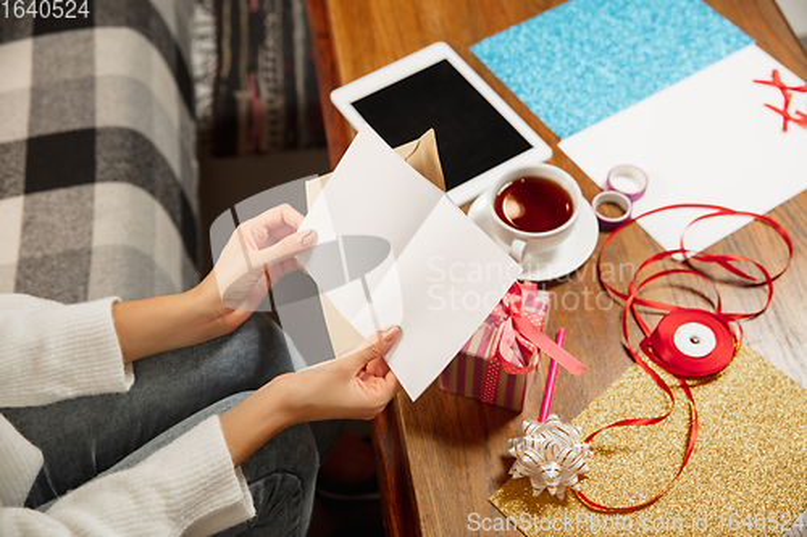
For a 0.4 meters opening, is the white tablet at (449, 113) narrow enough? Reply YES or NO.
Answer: YES
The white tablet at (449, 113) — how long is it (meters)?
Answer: 0.250 meters
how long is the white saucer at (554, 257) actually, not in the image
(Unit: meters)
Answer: 0.137 meters
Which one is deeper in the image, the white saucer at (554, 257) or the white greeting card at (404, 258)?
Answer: the white saucer
